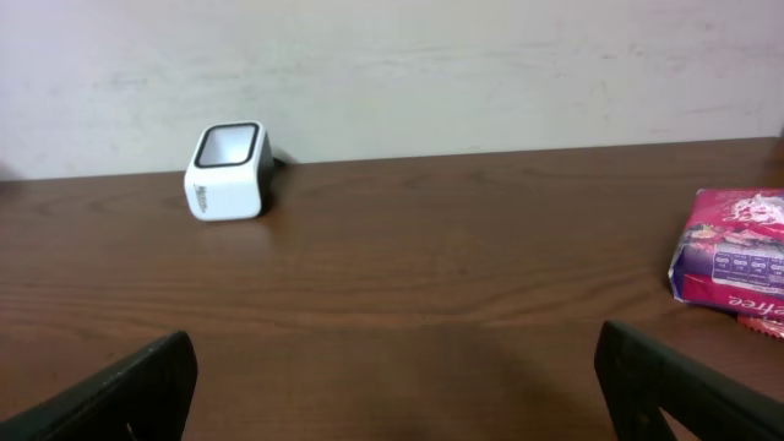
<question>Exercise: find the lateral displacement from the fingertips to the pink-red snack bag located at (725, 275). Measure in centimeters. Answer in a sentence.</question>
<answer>The TCP must translate sideways to align with the pink-red snack bag located at (725, 275), by 25.0 cm to the right.</answer>
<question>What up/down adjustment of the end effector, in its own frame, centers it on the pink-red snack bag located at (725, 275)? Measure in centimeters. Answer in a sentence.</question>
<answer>The gripper's vertical error to the pink-red snack bag located at (725, 275), expressed in its own frame, is 8.9 cm down.</answer>
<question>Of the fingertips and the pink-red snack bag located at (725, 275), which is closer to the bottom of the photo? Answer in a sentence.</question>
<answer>The fingertips are closer to the bottom edge than the pink-red snack bag located at (725, 275).</answer>
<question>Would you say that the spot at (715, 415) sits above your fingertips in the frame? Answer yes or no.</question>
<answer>No.</answer>
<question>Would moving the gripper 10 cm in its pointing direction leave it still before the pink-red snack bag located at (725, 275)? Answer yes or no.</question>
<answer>yes</answer>
